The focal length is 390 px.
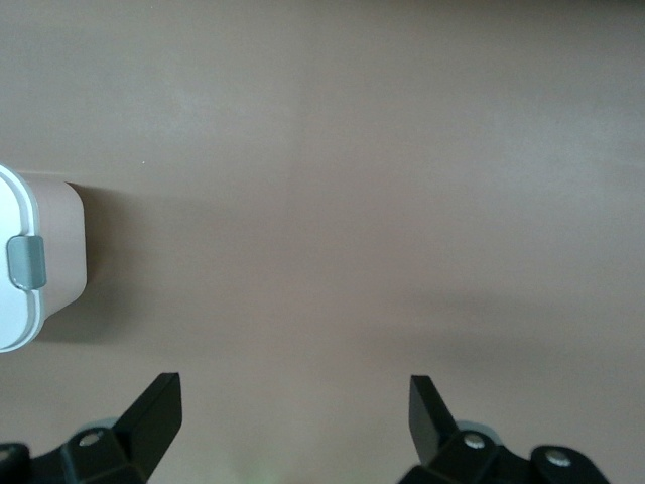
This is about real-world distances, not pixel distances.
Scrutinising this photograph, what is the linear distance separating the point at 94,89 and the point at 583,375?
0.88 m

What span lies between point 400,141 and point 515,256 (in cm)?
25.0

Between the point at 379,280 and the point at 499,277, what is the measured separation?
18.6cm

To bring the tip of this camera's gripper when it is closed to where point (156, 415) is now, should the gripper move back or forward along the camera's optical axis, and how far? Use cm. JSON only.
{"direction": "back", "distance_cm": 3.5}

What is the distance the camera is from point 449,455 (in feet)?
0.33

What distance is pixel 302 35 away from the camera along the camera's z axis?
55.5 centimetres

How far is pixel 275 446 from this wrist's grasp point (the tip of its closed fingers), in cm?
57.8

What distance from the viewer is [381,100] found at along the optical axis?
1.857ft

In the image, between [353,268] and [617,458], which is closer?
[353,268]

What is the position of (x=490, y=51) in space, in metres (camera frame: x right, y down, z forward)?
(0.236, -0.273, 0.552)

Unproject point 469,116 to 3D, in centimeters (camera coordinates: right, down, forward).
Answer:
(21.0, -18.5, 56.6)

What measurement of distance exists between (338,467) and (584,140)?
0.65 m

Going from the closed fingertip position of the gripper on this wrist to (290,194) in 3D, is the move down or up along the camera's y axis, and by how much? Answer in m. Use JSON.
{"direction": "up", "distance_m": 0.135}

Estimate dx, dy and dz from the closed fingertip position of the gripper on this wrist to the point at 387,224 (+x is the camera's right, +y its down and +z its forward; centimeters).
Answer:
(10.6, -8.9, 43.1)

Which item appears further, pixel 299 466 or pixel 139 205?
pixel 299 466

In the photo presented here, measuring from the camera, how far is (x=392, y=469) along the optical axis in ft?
2.17

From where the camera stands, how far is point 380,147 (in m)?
0.58

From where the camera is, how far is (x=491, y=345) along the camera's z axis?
2.039 ft

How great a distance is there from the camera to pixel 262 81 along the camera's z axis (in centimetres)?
56.6

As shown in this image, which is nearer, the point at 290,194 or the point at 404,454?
the point at 290,194

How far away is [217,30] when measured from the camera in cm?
55.6

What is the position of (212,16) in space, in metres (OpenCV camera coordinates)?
(-0.162, -0.325, 0.553)

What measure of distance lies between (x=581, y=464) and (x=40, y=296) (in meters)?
0.56

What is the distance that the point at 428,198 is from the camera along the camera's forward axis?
58.7 cm

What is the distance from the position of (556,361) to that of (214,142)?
0.64m
